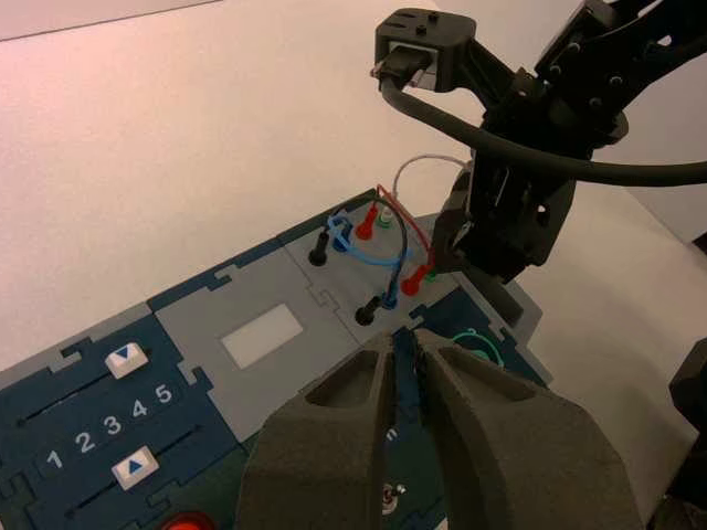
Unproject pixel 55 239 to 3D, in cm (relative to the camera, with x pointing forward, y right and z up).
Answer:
(40.6, -24.8, 2.2)

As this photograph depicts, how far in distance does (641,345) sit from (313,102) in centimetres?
45.8

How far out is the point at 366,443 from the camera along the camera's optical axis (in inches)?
2.98

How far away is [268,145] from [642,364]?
45.9 centimetres

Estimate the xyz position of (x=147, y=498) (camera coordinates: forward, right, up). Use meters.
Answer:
(0.256, -0.109, -0.124)

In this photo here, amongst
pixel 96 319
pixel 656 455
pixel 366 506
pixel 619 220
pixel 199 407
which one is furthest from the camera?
pixel 619 220

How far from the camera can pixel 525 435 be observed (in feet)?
0.250

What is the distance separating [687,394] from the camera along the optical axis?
14.94 inches

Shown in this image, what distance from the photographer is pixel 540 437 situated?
7.5cm

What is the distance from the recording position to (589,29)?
0.222m

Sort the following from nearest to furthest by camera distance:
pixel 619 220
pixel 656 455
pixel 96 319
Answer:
1. pixel 96 319
2. pixel 656 455
3. pixel 619 220

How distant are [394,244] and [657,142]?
0.410 m

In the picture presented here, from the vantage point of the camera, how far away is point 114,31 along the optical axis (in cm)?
54.0

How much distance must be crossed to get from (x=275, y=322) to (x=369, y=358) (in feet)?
0.719

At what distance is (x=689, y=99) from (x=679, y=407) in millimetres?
352

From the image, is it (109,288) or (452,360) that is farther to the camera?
(109,288)

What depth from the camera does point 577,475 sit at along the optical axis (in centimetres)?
6.9

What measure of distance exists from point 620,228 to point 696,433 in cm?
25.1

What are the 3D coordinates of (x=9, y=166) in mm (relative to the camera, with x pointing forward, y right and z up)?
(428, -301, 87)

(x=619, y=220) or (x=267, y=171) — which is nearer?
(x=267, y=171)

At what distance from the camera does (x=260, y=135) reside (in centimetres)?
51.8

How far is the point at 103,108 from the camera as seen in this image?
1.587 feet
